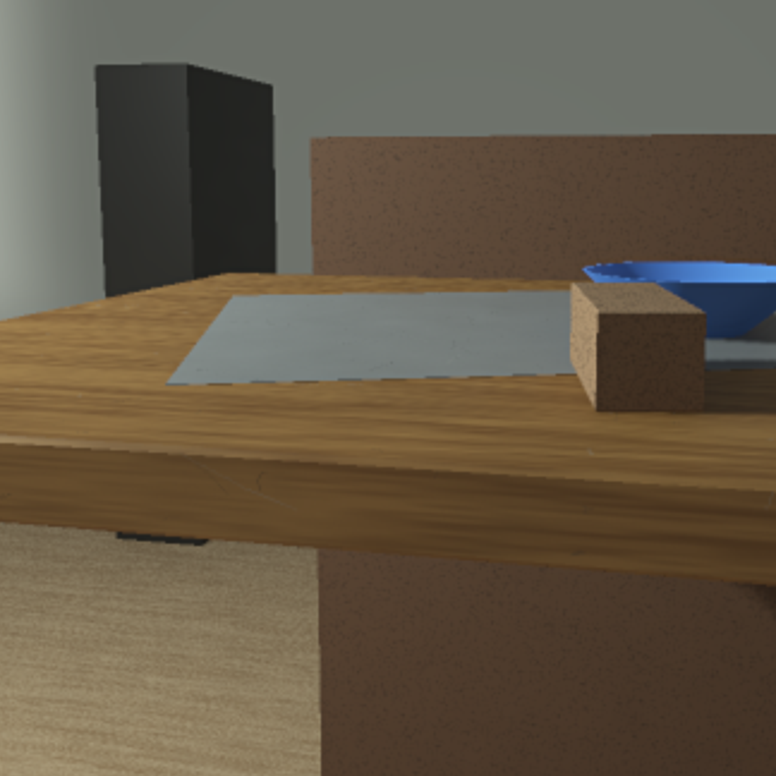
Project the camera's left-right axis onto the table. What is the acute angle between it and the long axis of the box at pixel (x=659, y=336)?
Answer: 85°
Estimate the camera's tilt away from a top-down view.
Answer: 78°
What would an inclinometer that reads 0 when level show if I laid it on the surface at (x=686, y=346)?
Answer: 90°
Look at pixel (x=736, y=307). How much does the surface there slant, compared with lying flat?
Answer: 41°
